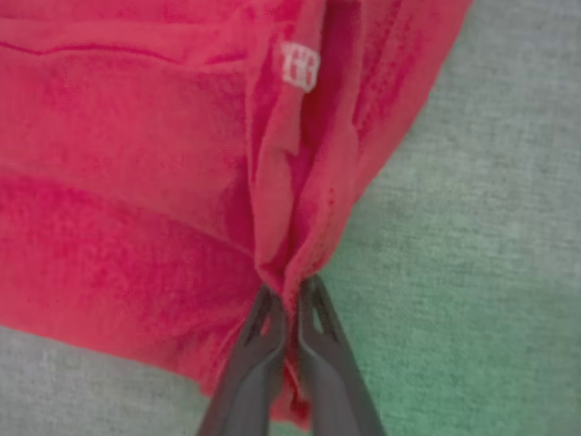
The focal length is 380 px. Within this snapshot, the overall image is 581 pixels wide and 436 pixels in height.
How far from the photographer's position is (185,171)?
0.09 metres

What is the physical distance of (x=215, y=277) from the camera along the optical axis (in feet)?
0.32

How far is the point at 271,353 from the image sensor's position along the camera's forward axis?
72mm

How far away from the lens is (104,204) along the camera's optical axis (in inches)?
3.83

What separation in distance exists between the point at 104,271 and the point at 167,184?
3.0 centimetres

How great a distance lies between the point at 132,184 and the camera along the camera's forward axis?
96 millimetres

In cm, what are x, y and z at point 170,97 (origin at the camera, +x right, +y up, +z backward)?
(-3.0, 3.0, -9.3)

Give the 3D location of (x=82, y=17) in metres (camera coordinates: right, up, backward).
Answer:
(-0.054, 0.052, -0.094)

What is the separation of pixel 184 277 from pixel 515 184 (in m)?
0.09

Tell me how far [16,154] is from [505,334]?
0.450 feet

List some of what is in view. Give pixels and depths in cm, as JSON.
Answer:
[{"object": "garment", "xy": [100, 174], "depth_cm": 9.6}]

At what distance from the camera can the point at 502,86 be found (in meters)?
0.09

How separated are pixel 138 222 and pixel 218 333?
36mm

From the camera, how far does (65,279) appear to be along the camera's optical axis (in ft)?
0.33

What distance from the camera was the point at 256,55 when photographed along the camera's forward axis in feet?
0.28
